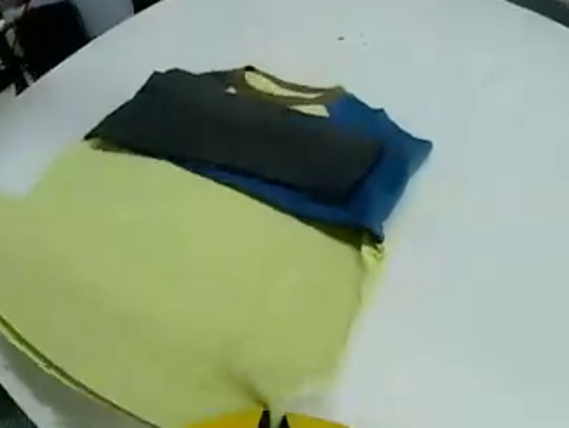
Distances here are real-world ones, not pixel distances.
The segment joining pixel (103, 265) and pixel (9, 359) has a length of twelve centimetres.
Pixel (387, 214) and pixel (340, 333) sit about eleven centimetres from each other.
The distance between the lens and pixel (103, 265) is twenty-six centimetres.
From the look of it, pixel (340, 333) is twenty-four centimetres from the camera.
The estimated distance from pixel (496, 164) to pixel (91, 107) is fifty centimetres.
